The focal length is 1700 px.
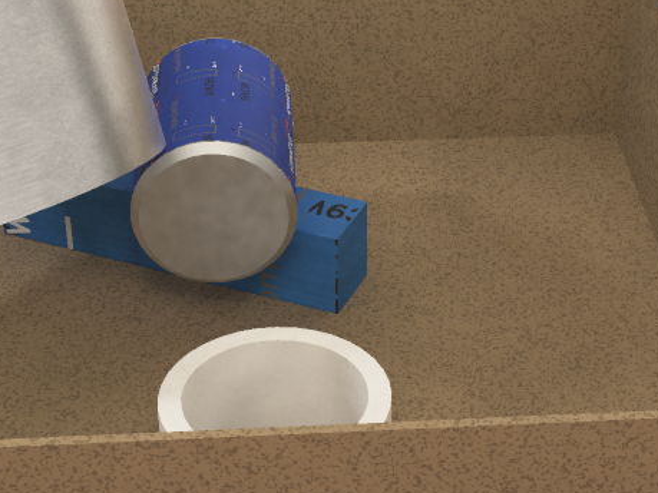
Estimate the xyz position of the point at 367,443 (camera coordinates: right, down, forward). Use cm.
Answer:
(1.3, 6.6, 57.0)

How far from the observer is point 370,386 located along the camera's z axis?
2.292 ft

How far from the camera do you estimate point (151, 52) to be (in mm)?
926

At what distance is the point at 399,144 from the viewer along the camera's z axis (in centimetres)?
96.0

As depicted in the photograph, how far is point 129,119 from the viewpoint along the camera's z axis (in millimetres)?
695

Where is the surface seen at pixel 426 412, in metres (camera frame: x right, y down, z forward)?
(0.043, 0.074, 0.760)

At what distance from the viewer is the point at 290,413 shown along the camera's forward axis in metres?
0.748

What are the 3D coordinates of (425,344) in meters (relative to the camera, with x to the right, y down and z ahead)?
(0.045, 0.046, 0.802)

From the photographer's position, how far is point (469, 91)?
948 mm

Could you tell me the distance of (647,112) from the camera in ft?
2.898

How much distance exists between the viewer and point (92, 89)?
67.7 centimetres

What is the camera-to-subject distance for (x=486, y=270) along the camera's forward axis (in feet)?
2.800
